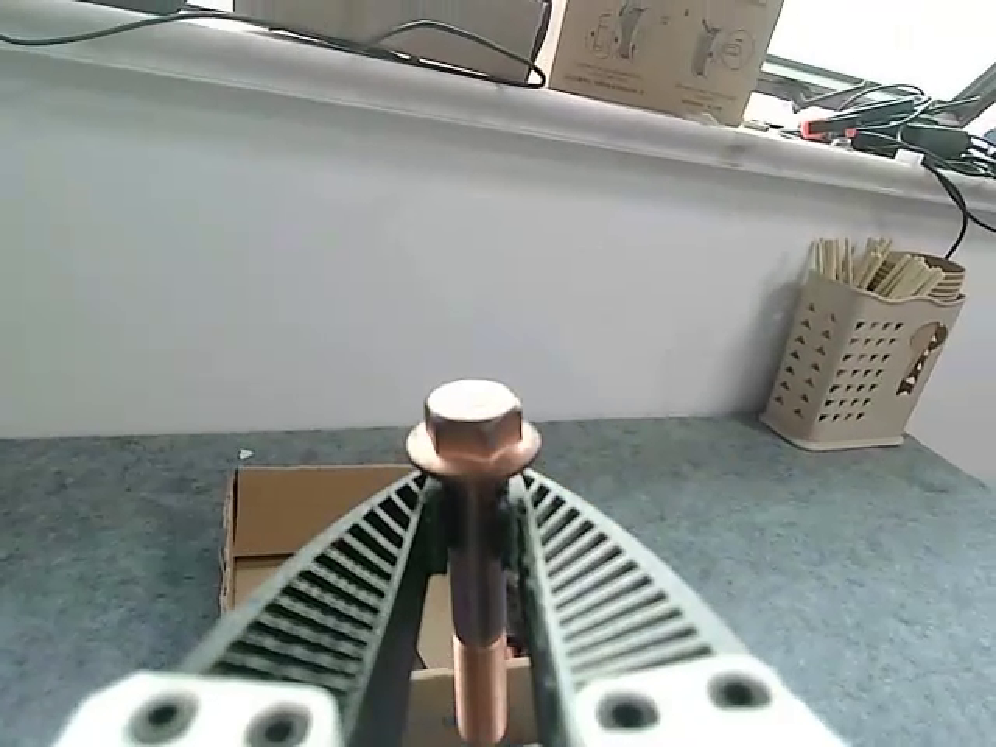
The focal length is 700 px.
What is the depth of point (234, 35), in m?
0.378
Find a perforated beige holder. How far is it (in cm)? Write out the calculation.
Location: (855, 361)
Endpoints: (832, 449), (881, 299)
Apparent span = √((881 - 832)² + (449 - 299)²) = 158 px
Physical span ≈ 15.4 cm
Distance from the camera = focal length · physical span / apparent span = 700 · 15.4 / 158 = 68.2 cm
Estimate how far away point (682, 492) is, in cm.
55.6
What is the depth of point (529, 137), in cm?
50.1
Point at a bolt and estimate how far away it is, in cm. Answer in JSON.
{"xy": [472, 514], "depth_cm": 11.7}
